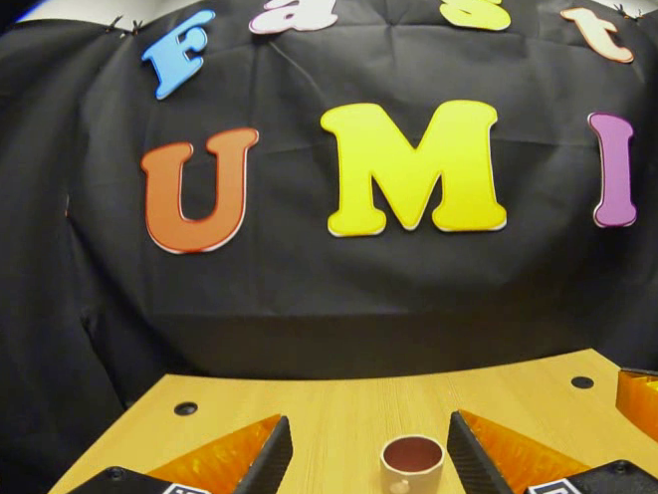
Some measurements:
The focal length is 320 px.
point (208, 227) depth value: 68.6 centimeters
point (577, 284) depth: 56.4 centimeters
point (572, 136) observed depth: 56.3 centimeters
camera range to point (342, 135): 64.0 centimeters
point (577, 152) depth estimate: 55.9 centimeters
